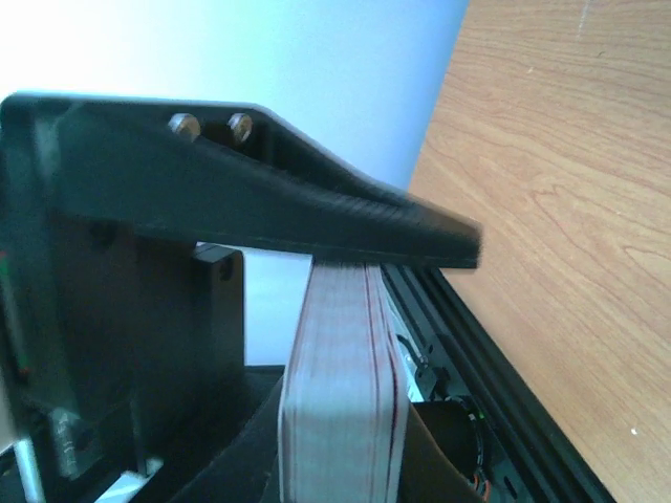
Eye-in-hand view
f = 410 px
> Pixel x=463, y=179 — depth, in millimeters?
Its depth is about 395 mm.
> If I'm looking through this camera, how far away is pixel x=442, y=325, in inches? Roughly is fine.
Its depth is about 16 in.
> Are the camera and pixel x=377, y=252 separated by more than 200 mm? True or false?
false
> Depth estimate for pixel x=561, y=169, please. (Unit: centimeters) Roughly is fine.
Somewhere near 28 cm.
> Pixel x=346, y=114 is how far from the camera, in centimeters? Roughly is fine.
It's roughly 49 cm from the lens.
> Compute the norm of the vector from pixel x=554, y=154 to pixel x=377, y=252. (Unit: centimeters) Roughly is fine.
I get 26 cm.
